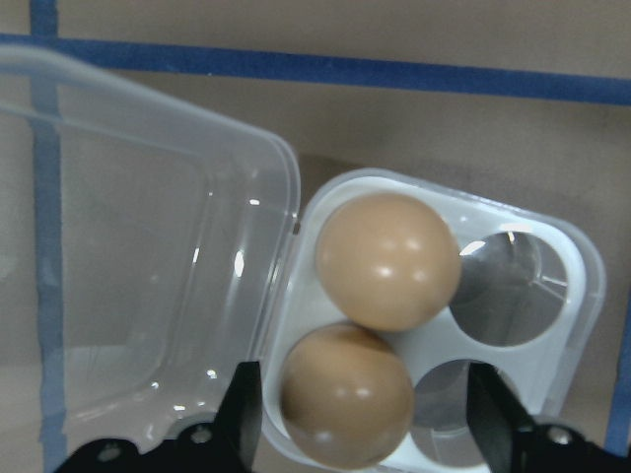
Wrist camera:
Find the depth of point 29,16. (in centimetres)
16.7 cm
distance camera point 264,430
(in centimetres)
15.3 cm
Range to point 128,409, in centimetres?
18.9 cm
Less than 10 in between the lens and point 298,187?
yep
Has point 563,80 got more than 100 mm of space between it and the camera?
yep
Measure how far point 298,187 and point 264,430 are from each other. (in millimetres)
89 mm
